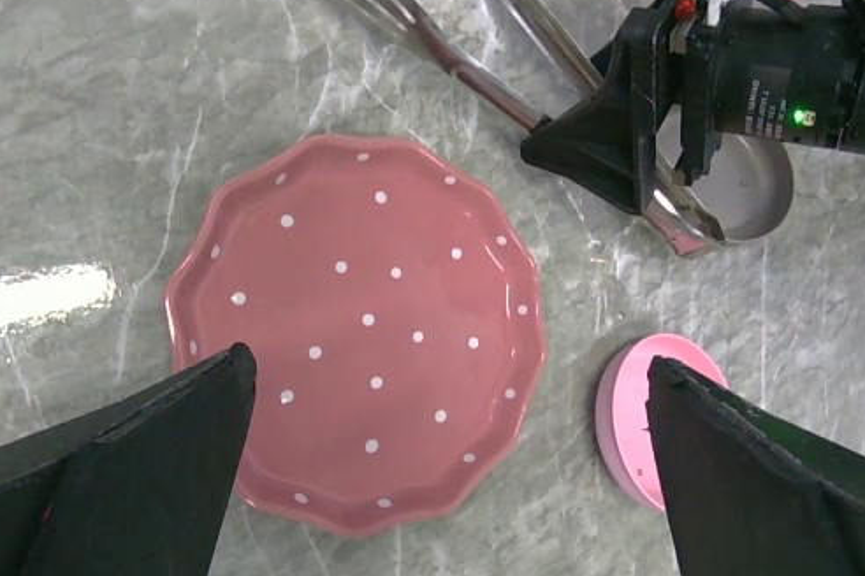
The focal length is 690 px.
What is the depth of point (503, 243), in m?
0.39
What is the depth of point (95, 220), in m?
0.30
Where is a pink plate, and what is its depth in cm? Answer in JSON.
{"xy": [370, 273], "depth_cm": 35.5}
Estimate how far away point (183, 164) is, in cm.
32.4
